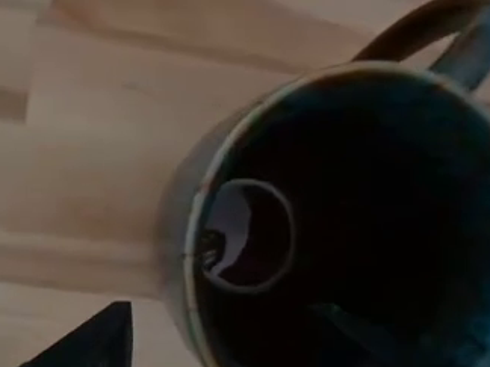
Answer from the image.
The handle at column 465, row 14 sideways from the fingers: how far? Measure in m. right 0.070 metres
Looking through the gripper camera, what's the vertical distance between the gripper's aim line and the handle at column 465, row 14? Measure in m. up 0.069 metres
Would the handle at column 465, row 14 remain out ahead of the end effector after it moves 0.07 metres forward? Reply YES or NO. NO
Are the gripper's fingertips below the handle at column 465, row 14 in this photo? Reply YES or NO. YES
